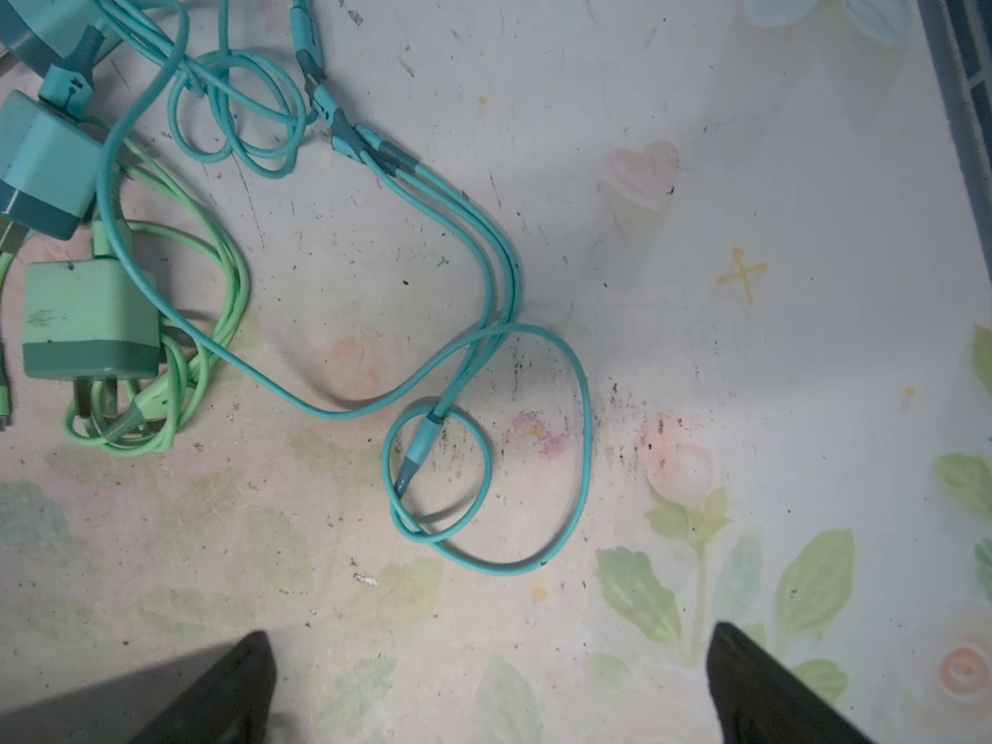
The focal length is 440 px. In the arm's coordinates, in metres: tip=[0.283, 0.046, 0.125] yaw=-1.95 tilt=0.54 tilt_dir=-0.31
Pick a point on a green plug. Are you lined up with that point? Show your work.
Green plug: pixel (87, 322)
Where the gripper would land: (489, 531)
Gap right in the picture ~ -0.162 m
Gap up in the picture ~ 0.086 m
Picture right, in the arm's axes = (cos(yaw), sin(yaw)) = (cos(-1.95), sin(-1.95)) = (-0.370, -0.929)
Picture up, in the arm's axes = (-sin(yaw), cos(yaw)) = (0.929, -0.370)
Move = gap right * picture right + gap up * picture up = -0.162 * (-0.370, -0.929) + 0.086 * (0.929, -0.370) = (0.140, 0.119) m
New position = tip + move = (0.283, 0.046) + (0.140, 0.119) = (0.423, 0.165) m
Distance to move = sqrt(0.140**2 + 0.119**2) = 0.184 m
Lined up (within 0.02 m)? 0.184 >= 0.02, so no
